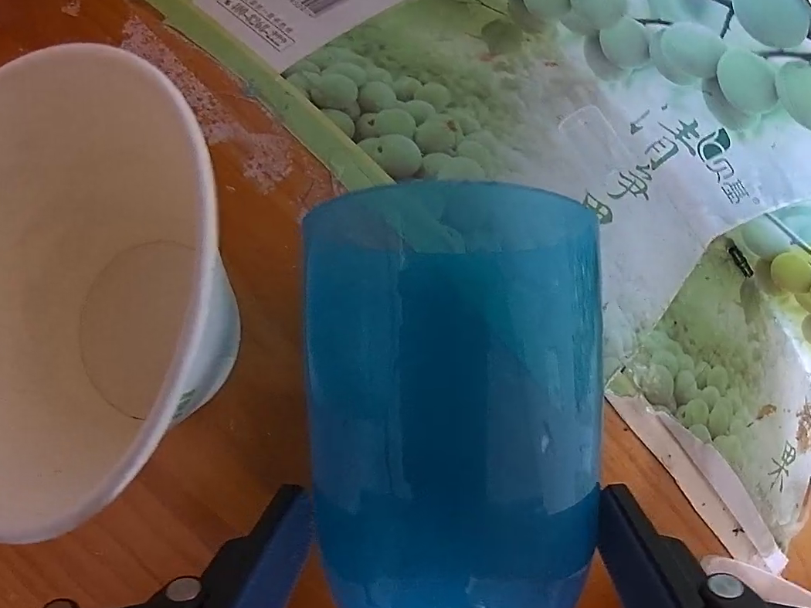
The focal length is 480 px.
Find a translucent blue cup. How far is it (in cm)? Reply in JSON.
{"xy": [454, 307], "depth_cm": 8.2}
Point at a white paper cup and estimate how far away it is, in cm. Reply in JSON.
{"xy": [51, 310], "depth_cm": 9.2}
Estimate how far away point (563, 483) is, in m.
0.092
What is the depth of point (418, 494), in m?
0.086
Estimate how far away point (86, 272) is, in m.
0.104
